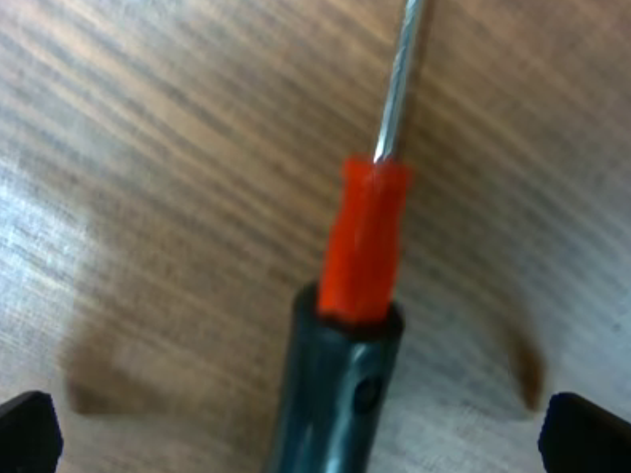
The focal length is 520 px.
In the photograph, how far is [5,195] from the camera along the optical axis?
88 mm

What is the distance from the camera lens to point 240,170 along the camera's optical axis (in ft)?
0.282

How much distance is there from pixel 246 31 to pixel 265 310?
48mm

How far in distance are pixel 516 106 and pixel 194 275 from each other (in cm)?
6.1

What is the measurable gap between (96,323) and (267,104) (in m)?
0.053

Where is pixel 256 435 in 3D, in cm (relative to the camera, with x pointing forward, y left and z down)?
(10.7, 1.2, 4.1)

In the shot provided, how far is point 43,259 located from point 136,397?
0.033 meters

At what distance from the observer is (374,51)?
0.258ft

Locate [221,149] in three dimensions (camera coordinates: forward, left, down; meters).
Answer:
(0.084, 0.015, -0.014)

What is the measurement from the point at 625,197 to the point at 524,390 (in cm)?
4.1

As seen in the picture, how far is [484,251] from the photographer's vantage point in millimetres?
91

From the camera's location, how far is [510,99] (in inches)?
3.20

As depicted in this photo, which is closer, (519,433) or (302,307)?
(302,307)

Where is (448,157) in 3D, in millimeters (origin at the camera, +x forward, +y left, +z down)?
(85, -22, -13)

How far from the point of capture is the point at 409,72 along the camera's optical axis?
0.262ft

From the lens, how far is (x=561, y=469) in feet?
0.296

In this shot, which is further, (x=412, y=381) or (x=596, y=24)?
(x=412, y=381)

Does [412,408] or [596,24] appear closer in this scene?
[596,24]

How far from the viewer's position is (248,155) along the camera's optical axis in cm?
8.5

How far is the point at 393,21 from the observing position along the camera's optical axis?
0.253 feet
